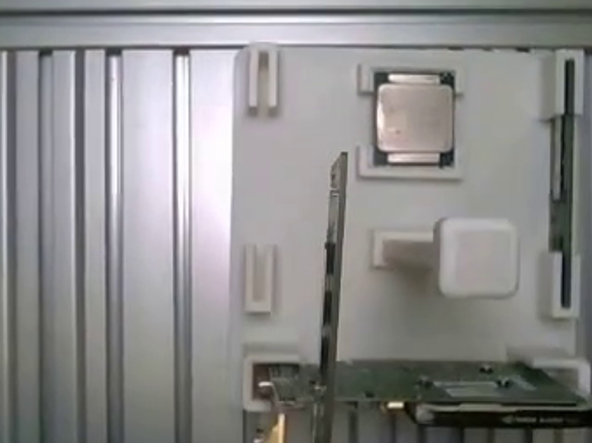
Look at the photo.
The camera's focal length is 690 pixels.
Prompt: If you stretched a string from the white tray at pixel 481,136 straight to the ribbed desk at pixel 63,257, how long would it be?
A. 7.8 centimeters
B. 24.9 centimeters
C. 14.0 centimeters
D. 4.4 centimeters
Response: B

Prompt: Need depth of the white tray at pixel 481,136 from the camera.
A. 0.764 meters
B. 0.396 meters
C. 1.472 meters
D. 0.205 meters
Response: B

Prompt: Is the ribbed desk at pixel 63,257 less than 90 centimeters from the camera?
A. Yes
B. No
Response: A

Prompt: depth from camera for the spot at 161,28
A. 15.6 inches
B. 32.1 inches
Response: A

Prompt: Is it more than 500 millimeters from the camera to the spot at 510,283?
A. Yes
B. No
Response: B

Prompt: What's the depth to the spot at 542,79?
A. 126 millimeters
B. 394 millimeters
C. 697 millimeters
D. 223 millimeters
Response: B

